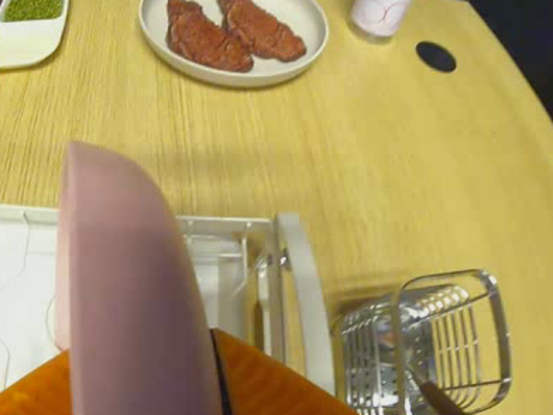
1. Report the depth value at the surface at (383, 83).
About 18.0 inches.
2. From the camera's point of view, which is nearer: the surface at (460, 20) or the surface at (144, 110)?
The surface at (144, 110) is closer.
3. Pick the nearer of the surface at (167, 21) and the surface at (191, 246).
It's the surface at (191, 246).
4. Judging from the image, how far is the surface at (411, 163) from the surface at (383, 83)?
4.3 inches or so.
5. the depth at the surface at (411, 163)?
It's about 16.2 inches away.
